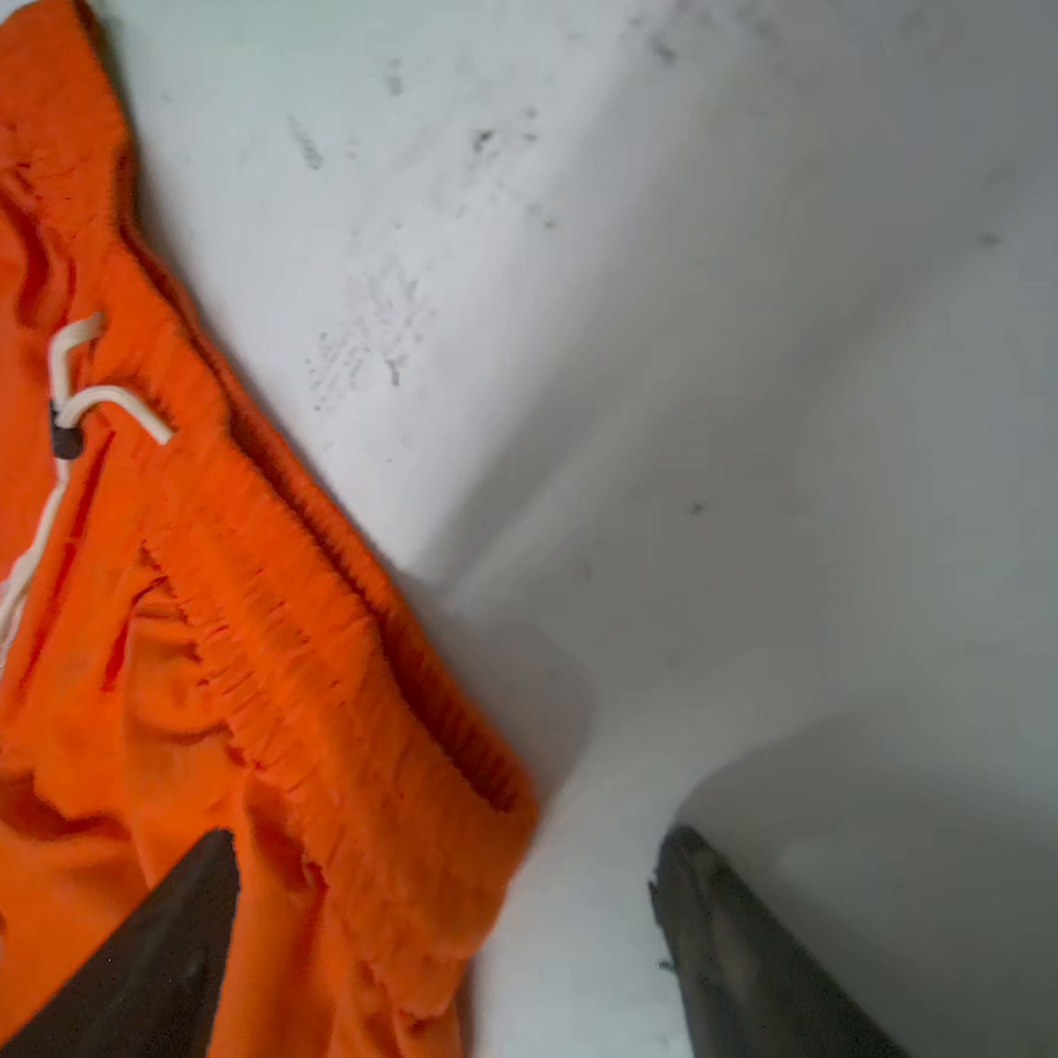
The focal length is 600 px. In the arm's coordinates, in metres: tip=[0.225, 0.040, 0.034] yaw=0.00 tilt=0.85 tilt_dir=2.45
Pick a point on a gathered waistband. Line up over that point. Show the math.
Gathered waistband: pixel (341, 698)
Spot straight below the gripper: (527, 807)
Offset right in the picture ≈ -0.039 m
Offset up in the picture ≈ 0.016 m
Picture right, in the arm's axes = (cos(yaw), sin(yaw)) = (cos(0.00), sin(0.00)) = (1.000, 0.000)
Picture up, in the arm's axes = (-sin(yaw), cos(yaw)) = (0.000, 1.000)
Move = offset right · picture right + offset up · picture up = -0.039 · (1.000, 0.000) + 0.016 · (0.000, 1.000) = (-0.039, 0.016) m
New position = tip + move = (0.225, 0.040) + (-0.039, 0.016) = (0.186, 0.056) m
Length of the move = √((-0.039)² + 0.016²) = 0.042 m
Lined up before the move (within 0.02 m)? 0.042 ≥ 0.02, so no
